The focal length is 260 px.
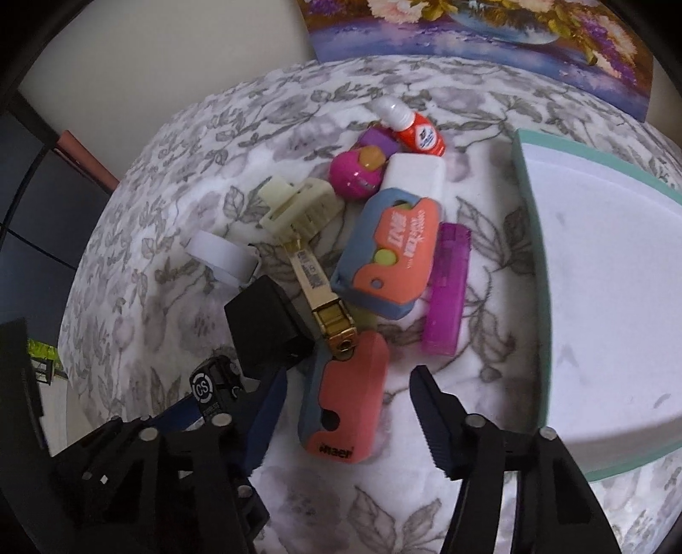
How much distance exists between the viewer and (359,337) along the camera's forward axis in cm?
13.5

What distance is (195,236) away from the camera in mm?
159

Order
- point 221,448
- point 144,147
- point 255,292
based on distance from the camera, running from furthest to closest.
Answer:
point 144,147
point 255,292
point 221,448

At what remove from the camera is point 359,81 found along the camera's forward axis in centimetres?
25.3

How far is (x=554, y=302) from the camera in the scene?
123mm

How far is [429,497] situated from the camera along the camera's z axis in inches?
4.39

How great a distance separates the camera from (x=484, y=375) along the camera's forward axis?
12.7cm

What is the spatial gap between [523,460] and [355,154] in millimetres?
185

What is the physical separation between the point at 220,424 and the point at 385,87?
13.67 inches

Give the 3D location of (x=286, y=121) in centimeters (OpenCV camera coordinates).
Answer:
(-7.1, -21.4, 25.6)

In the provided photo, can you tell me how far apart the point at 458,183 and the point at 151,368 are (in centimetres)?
30.8

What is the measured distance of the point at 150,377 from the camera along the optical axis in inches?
7.49

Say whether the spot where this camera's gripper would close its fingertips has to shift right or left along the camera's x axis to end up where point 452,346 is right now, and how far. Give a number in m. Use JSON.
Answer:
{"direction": "right", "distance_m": 0.055}

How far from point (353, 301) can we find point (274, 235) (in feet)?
0.245

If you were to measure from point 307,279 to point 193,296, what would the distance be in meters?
0.126

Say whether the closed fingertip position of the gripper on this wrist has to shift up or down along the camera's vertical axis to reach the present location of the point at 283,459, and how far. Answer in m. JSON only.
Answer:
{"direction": "down", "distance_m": 0.063}

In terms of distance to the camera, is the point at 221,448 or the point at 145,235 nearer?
the point at 221,448

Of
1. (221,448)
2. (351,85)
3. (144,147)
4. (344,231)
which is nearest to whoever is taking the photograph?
(221,448)

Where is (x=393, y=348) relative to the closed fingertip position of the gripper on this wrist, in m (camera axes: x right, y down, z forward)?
(0.026, -0.009, 0.017)

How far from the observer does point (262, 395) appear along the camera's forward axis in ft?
0.298

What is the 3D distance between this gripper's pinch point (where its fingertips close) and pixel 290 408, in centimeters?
5.1

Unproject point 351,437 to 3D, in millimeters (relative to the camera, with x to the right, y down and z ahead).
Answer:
(3, 67, 115)

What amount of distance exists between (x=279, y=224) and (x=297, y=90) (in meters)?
0.286

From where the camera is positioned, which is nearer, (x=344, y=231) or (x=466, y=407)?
(x=466, y=407)

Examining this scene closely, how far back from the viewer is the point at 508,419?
0.114 m

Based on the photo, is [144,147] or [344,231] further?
[144,147]

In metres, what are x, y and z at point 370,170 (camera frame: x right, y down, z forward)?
(0.016, -0.084, 0.155)
